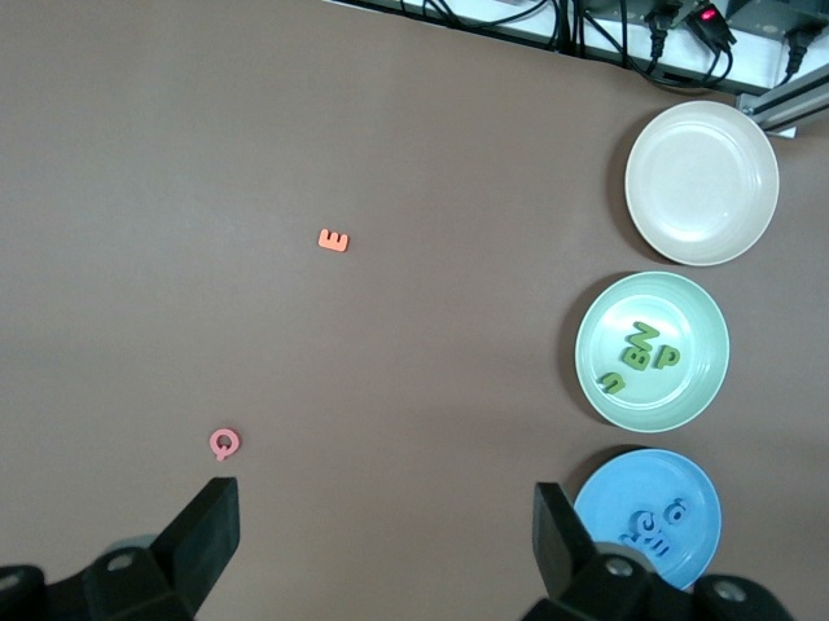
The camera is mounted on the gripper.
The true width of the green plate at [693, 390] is 19.6 cm.
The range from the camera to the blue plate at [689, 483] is 63.6 cm.
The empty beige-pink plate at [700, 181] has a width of 19.6 cm.
